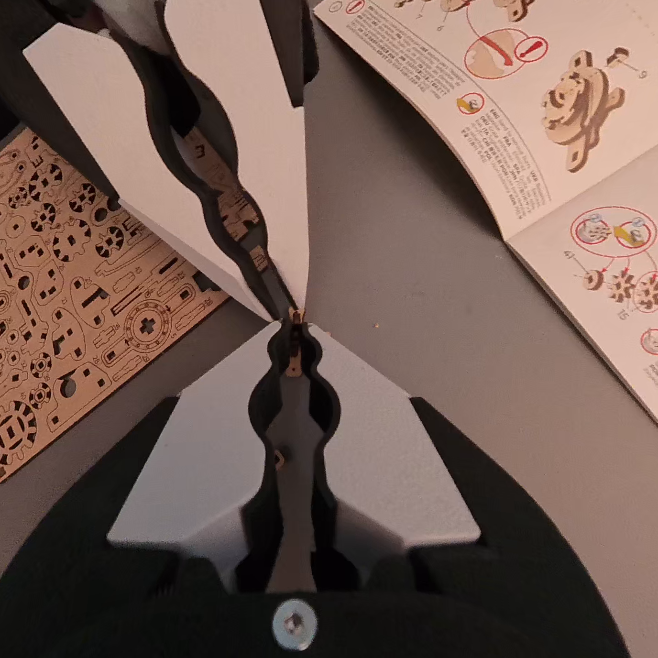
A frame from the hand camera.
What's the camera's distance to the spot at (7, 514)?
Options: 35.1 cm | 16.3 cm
16.3 cm

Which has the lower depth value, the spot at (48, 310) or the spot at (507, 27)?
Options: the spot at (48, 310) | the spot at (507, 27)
the spot at (507, 27)

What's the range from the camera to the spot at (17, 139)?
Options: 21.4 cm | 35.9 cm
21.4 cm

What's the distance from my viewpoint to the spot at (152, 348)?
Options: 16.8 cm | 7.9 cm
16.8 cm

